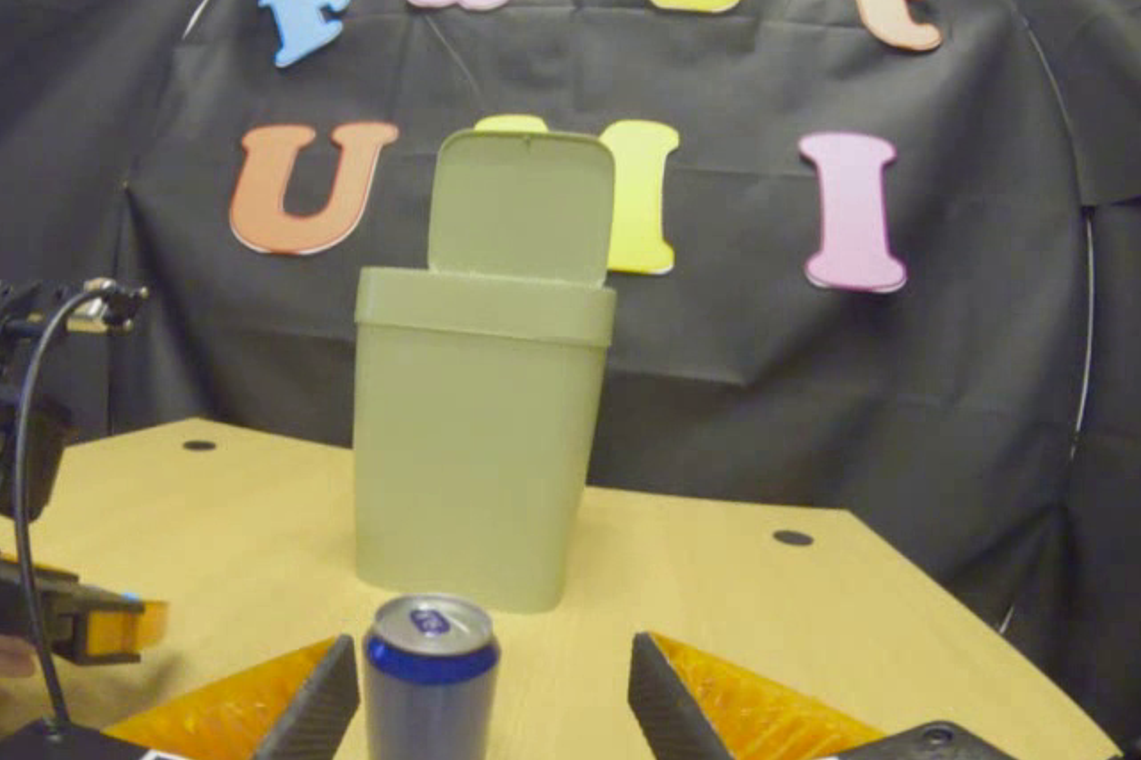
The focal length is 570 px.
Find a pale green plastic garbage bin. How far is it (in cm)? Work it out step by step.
Position in the image: (477, 323)
Endpoints: (357, 367), (600, 373)
Apparent size = sqrt((600 - 357)^2 + (373 - 367)^2) = 243 px
Actual size: about 18.3 cm
Depth = focal length * actual size / apparent size = 570 * 18.3 / 243 = 42.9 cm
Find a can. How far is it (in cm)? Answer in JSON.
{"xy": [431, 643], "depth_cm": 22.7}
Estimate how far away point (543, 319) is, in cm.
39.4
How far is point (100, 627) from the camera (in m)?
0.210
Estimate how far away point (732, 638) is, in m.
0.410
